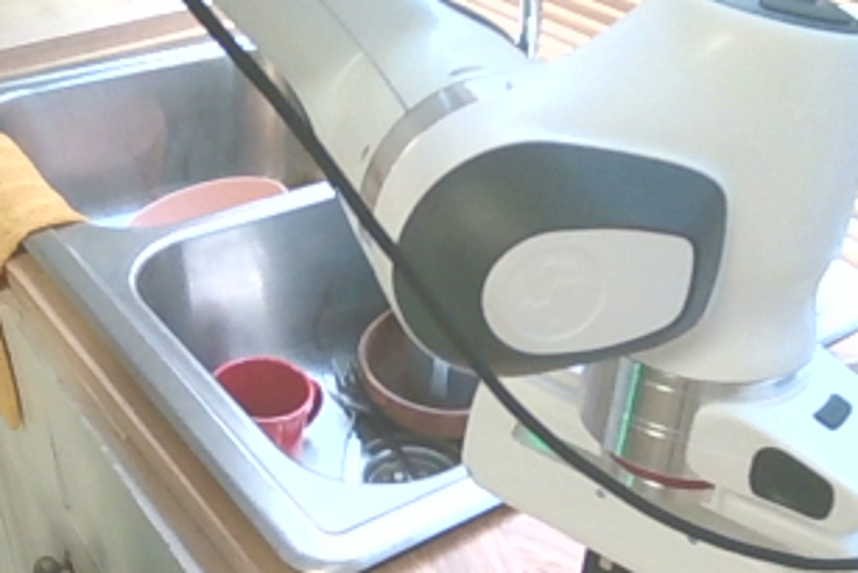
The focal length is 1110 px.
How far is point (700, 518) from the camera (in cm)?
45.8
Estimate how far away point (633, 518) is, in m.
0.480
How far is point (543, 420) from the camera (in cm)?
49.3
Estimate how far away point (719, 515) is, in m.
0.451
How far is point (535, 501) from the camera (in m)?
0.517
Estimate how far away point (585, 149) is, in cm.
34.1
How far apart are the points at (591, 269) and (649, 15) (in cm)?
8.6
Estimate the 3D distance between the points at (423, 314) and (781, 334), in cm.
13.5
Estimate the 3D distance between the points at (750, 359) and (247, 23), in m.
0.219
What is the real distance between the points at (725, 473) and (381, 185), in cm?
16.9
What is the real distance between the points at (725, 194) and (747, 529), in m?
0.153
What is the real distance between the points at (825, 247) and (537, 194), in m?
0.114
